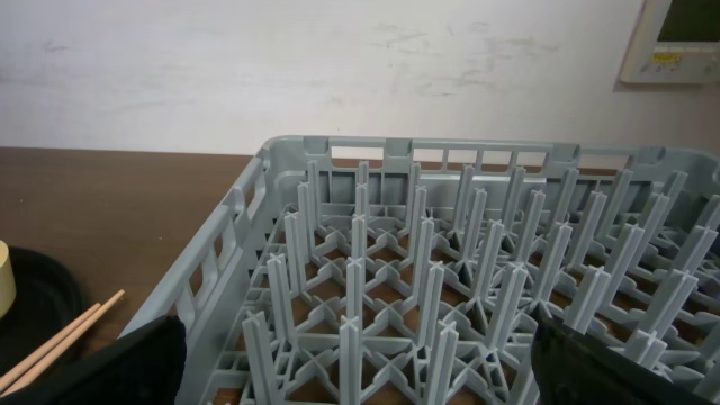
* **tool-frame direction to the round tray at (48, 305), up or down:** Down
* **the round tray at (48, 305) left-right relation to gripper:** Left
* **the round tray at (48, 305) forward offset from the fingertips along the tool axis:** 0.179 m
